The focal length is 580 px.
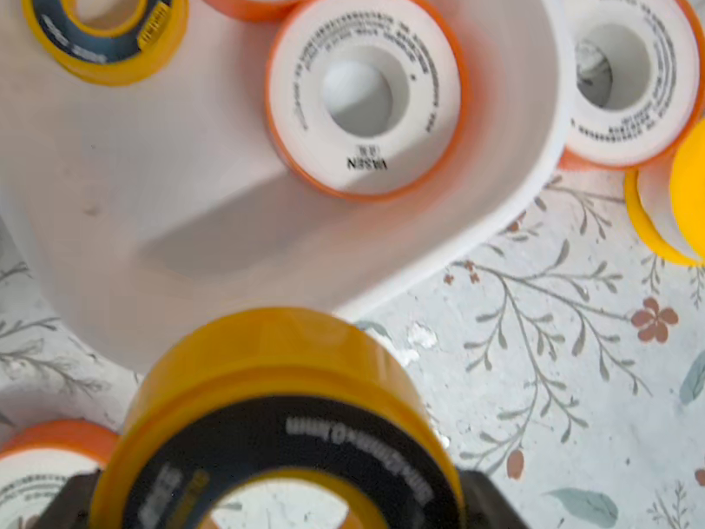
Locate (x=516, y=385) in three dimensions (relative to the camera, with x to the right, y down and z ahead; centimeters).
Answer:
(6.1, 4.2, 24.3)

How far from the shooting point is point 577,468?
0.25 meters

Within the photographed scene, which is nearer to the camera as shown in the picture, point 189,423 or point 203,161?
point 189,423

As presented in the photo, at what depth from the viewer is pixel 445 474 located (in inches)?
3.29

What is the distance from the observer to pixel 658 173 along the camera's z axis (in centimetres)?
23.0

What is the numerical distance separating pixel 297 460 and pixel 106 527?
26 mm

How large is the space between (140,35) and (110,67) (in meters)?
0.01

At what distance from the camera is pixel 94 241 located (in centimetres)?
18.6

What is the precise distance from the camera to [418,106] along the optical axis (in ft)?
0.66

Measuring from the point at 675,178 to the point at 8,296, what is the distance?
9.73 inches

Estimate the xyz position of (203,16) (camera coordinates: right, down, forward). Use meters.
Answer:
(-0.056, -0.086, 0.201)

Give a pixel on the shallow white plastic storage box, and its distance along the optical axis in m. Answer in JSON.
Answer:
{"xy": [129, 189], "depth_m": 0.202}

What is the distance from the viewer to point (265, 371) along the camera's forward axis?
7.5cm

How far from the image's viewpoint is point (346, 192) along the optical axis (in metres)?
0.20

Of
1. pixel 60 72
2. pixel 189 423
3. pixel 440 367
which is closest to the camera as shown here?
pixel 189 423

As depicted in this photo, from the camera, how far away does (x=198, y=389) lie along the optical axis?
74mm
